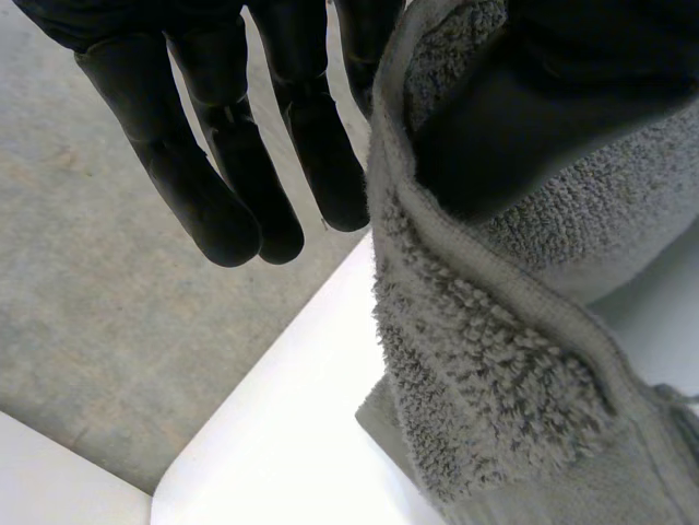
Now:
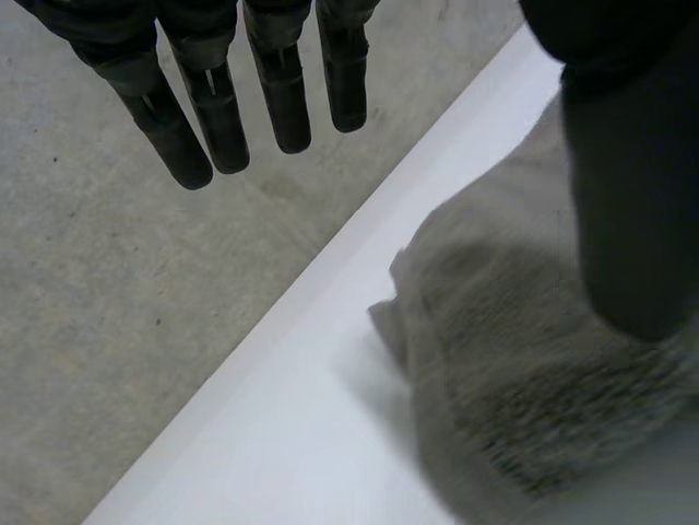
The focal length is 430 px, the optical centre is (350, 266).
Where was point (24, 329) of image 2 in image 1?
[154, 284]
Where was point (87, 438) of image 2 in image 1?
[200, 369]
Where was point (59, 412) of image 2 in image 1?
[179, 349]
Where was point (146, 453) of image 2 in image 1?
[246, 380]
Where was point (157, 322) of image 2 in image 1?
[250, 279]
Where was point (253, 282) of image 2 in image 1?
[322, 249]
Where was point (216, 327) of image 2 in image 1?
[294, 284]
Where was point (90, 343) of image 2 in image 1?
[201, 296]
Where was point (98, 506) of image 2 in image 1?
[210, 421]
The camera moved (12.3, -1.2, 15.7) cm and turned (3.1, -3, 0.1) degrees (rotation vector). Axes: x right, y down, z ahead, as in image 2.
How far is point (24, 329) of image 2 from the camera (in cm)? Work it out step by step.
Match in image 1: (154, 284)
Lens distortion: small
Without the rotation = (154, 284) rotated by (-3.1, 3, -0.1) degrees = (180, 307)
Disparity in x = 180 - 24 = 156 px
Pixels from centre = 180 - 350 = -170 px
Depth = (focal length · move right - pixels from centre · move ahead) / disparity = (430 · 12.3 - (-170) · 15.7) / 156 = (5289 - (-2669)) / 156 = 7958 / 156 = 51.0 cm
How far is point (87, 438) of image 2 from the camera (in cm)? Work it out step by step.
Match in image 1: (200, 369)
Lens distortion: small
Without the rotation = (200, 369) rotated by (-3.1, 3, -0.1) degrees = (223, 392)
Disparity in x = 223 - 87 = 136 px
Pixels from centre = 223 - 350 = -127 px
Depth = (focal length · move right - pixels from centre · move ahead) / disparity = (430 · 12.3 - (-127) · 15.7) / 136 = (5289 - (-1993.9)) / 136 = 7282.9 / 136 = 53.6 cm
